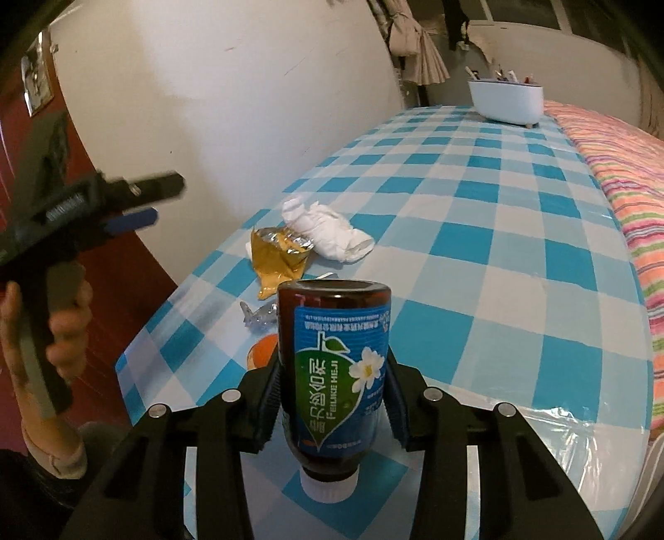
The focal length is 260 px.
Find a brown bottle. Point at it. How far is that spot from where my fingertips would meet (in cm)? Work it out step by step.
Where the fingertips would meet: pixel (334, 352), depth ≈ 12.9 cm
Brown bottle: pixel (334, 374), depth ≈ 7.8 cm
Forward = object depth - fingertip depth = 7.8 - 12.9 = -5.1 cm
Right of the fingertips ≈ 0.0 cm
Down from the fingertips ≈ -0.7 cm
Straight-line distance = sqrt(forward^2 + right^2 + down^2) = sqrt((-5.1)^2 + 0.0^2 + (-0.7)^2) = 5.1 cm
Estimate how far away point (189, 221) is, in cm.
51.4
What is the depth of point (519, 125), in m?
0.421
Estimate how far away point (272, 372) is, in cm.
9.3
